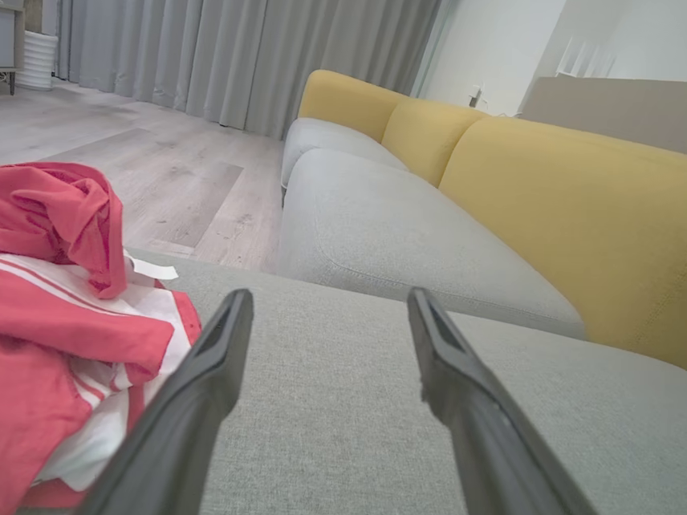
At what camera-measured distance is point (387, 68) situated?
3.425 meters

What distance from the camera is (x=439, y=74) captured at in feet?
9.644

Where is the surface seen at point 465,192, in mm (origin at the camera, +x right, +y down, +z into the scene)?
(443, -233, 1444)

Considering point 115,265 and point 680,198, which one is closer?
point 115,265

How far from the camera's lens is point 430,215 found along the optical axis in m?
0.959

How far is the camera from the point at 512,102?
1.885 meters

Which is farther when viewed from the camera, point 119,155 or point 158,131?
point 158,131

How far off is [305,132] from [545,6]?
122.6cm

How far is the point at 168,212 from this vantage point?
4.634 ft

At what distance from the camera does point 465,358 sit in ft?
0.259

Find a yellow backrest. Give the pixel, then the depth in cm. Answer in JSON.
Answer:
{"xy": [616, 228], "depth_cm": 79.4}

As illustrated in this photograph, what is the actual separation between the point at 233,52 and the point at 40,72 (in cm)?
139.8

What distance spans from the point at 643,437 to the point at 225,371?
42.8 centimetres

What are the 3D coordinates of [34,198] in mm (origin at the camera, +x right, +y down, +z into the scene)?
(-188, -36, 228)

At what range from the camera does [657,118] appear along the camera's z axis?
112.8 cm

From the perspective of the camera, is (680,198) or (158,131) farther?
(158,131)

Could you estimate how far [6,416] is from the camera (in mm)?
142

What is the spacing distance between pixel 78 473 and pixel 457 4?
349.1 cm
